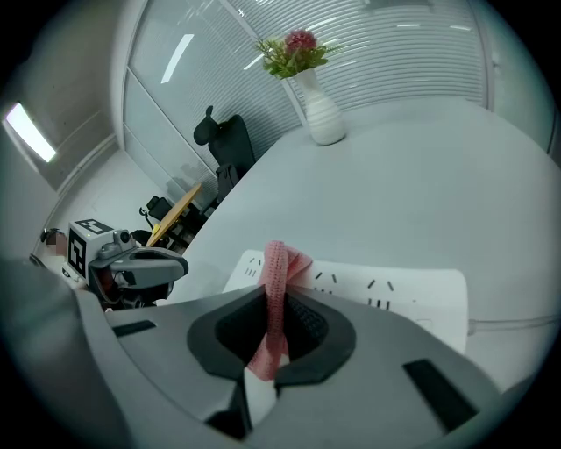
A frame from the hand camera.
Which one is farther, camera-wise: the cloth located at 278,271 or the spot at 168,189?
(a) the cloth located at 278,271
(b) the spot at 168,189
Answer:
b
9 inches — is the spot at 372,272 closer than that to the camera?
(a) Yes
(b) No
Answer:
a
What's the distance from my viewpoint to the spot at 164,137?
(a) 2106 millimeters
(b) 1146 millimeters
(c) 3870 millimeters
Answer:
b
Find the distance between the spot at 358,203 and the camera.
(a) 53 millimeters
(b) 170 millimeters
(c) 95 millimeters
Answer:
b
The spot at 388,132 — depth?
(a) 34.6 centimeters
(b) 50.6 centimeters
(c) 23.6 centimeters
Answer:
c
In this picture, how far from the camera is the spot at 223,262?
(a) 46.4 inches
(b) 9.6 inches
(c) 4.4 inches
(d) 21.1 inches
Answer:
b
